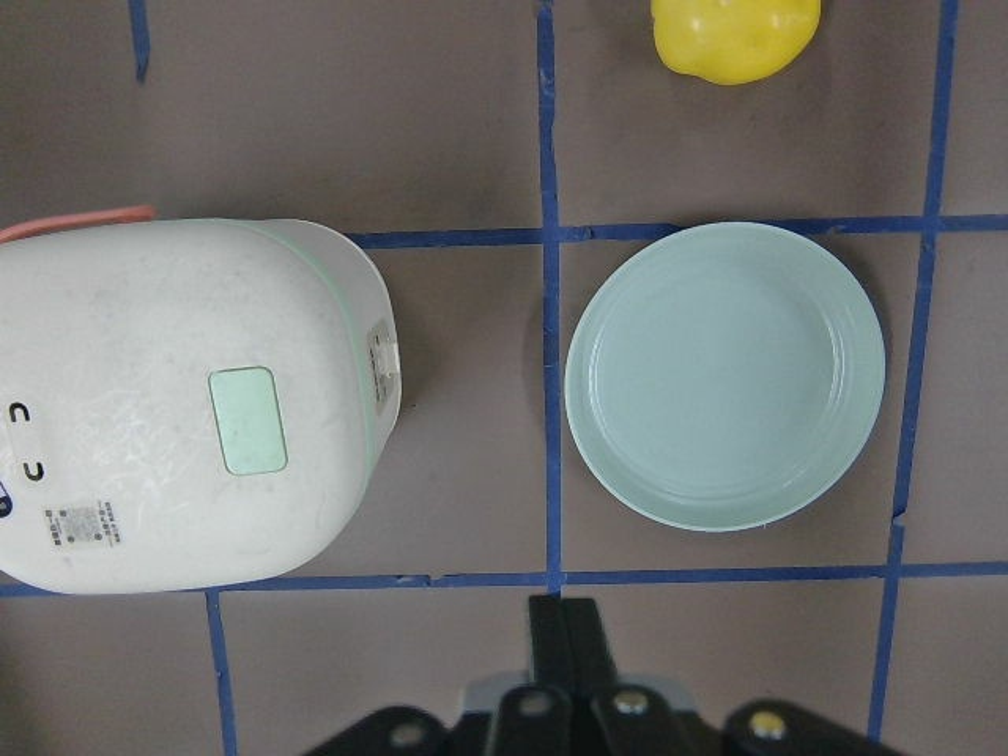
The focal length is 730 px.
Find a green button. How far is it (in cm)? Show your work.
Pixel: (246, 408)
Edge pixels: (239, 369), (258, 473)
Size in the image = √((258 − 239)² + (473 − 369)²) = 106 px
True size ≈ 4.5 cm
Distance from the camera = focal length × true size / size in the image = 730 × 4.5 / 106 = 31.0 cm
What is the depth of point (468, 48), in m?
0.441
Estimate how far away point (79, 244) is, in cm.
29.5
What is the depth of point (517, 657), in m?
0.538
